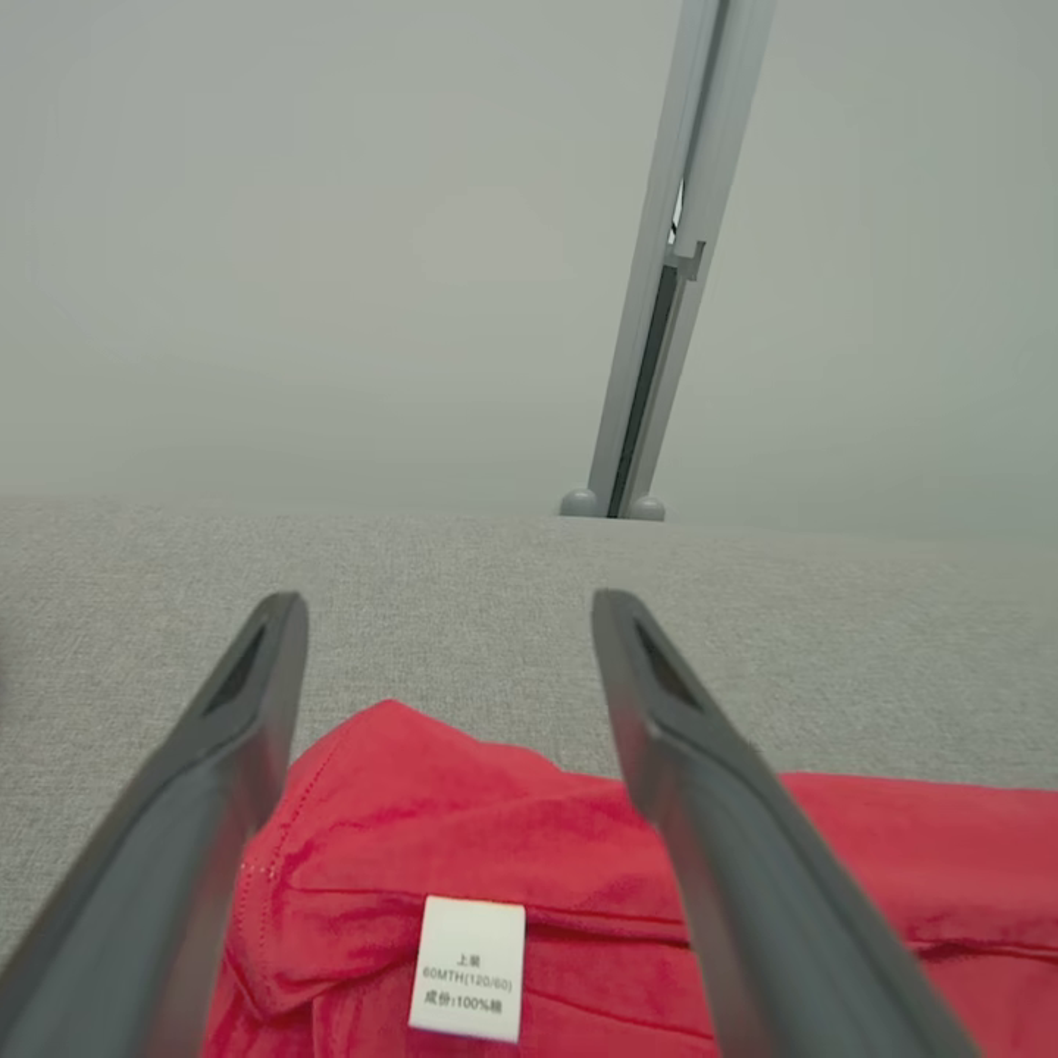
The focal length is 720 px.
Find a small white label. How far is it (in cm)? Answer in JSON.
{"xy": [470, 960], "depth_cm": 17.4}
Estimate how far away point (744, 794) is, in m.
0.07
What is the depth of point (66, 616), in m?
0.32
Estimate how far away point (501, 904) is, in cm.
18.5
